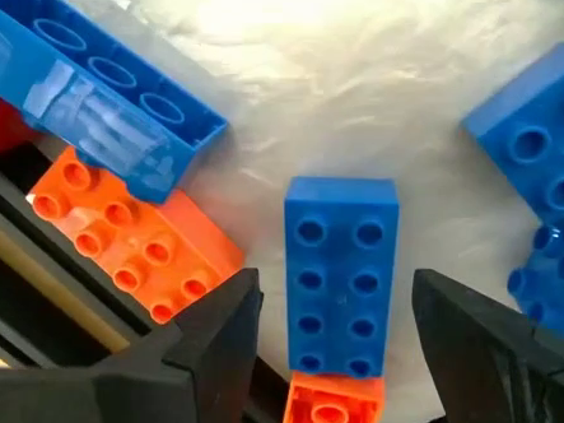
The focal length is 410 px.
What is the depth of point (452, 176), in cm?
12.4
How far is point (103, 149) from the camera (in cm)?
10.1
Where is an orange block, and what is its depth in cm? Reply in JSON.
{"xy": [330, 409], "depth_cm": 14.4}
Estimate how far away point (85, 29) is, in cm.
11.4
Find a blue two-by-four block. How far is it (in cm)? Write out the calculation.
Pixel: (340, 269)
Edge pixels: (287, 277), (391, 277)
Size in pixels = 391 - 287 = 104 px
Physical size ≈ 2.9 cm
Depth = focal length · physical size / size in pixels = 410 · 2.9 / 104 = 11.4 cm
